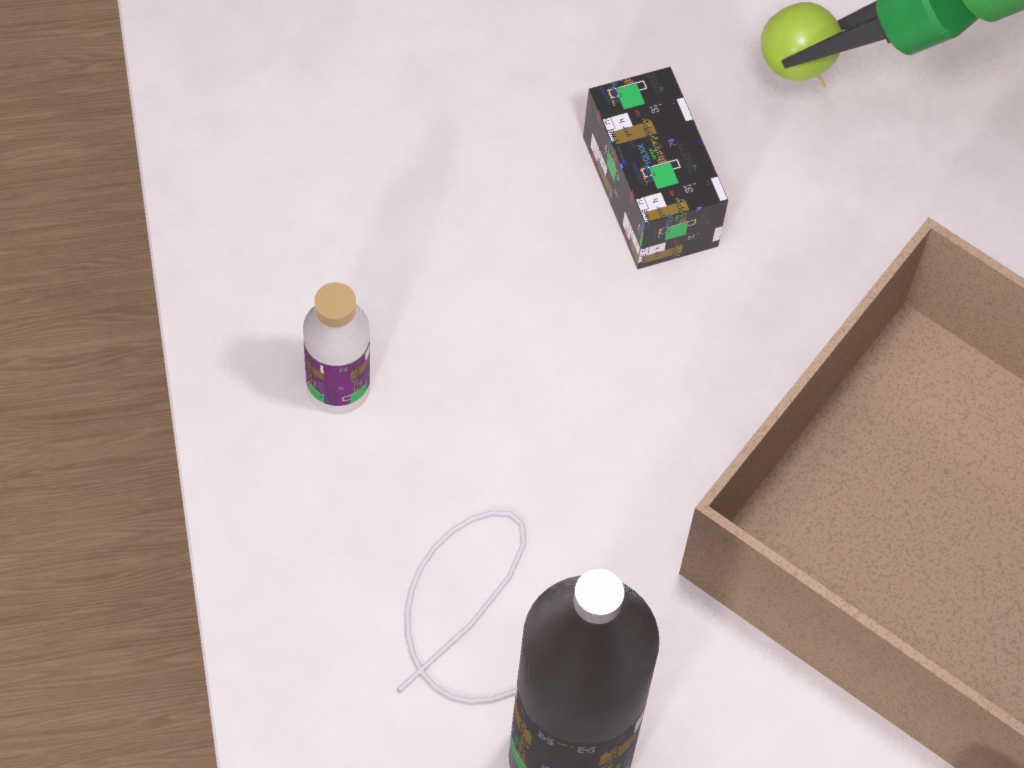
Estimate the distance from the camera to the box at (654,167). Roughly is fine. Write numbers in words. two hundred twelve centimetres
At what distance from the camera does the spot at (888,491) appear? Roughly is fine. Write numbers in words. two hundred eight centimetres
Length of the straight line joining the spot at (593,746) and the box at (654,167)? Roughly is fine. Write numbers in words. fifty centimetres
Are the camera and the spot at (593,746) separated by more than 100 centimetres? Write 1 for yes and 0 for no. 1
Tell me the distance between the camera and the bottle at (336,350). Roughly is fine. Write numbers in words. two hundred one centimetres
Determine the distance from the bottle at (336,350) to the spot at (1021,613). Roughly is fine. Write numbers in words. fifty-four centimetres
How far away does the spot at (385,289) sit from the point where this was shot? Roughly is fine. Write numbers in words. two hundred fourteen centimetres
